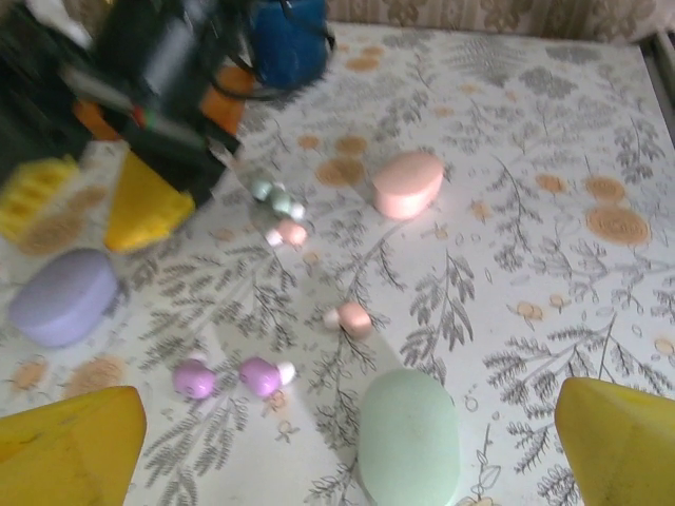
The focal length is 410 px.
Q1. For a 20 mm opening, is the pink case at pixel x=406, y=185 narrow enough? Return JSON.
A1. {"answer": false}

Q2. Give me a length estimate for the pink case at pixel x=406, y=185. (in millimetres) Return JSON.
A2. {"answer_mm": 57}

Q3. Pick the farther one: the lilac charging case at pixel x=59, y=306 or the pink case at pixel x=406, y=185. Return JSON.
A3. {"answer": "pink case"}

